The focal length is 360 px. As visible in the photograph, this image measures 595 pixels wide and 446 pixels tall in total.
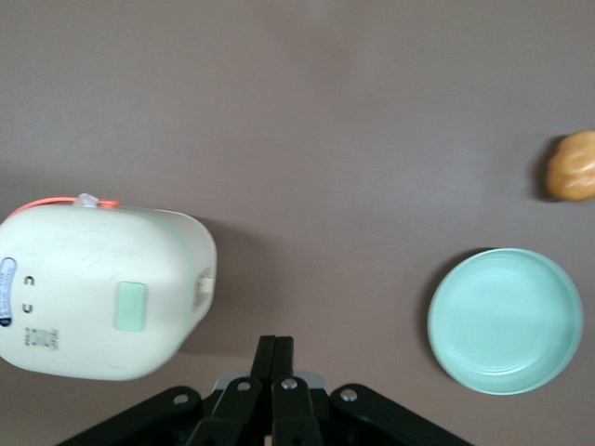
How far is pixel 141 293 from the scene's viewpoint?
0.315 meters

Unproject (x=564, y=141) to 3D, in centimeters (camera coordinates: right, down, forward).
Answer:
(33.8, -10.6, 45.6)

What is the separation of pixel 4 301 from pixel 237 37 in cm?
40.1

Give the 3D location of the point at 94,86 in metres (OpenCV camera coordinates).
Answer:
(-0.283, -0.187, 0.485)

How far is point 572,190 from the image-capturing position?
438 millimetres

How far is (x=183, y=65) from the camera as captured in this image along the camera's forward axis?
48.2cm

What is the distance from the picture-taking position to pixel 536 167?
482 millimetres

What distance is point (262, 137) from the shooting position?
19.13 inches

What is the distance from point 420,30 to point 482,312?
15.37 inches

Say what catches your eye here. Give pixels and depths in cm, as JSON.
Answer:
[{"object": "cooker", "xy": [94, 294], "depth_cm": 31.4}]

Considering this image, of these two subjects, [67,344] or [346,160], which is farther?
[346,160]

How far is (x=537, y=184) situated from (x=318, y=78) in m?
0.331

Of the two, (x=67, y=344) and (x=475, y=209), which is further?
(x=475, y=209)

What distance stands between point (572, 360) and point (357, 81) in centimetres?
48.8

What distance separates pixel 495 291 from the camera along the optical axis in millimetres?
482

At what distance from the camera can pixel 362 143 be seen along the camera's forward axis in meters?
0.485

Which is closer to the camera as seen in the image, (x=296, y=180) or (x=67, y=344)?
(x=67, y=344)

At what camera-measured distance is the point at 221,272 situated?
1.624ft
